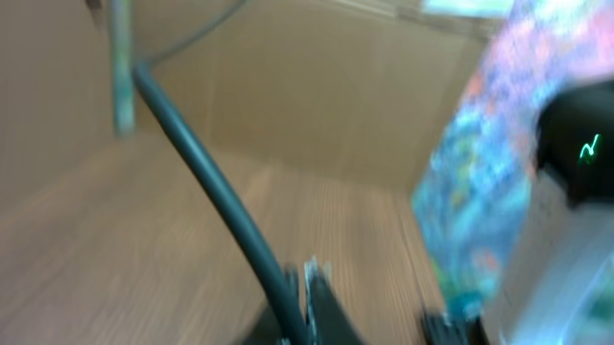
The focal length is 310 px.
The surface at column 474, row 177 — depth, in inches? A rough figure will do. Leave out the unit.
34
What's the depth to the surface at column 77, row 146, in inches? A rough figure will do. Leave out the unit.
27
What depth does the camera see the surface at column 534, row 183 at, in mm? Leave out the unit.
247
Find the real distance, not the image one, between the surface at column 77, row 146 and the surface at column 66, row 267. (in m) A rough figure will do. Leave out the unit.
0.34
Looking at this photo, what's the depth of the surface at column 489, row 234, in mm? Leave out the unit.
944
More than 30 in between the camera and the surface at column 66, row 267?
No.
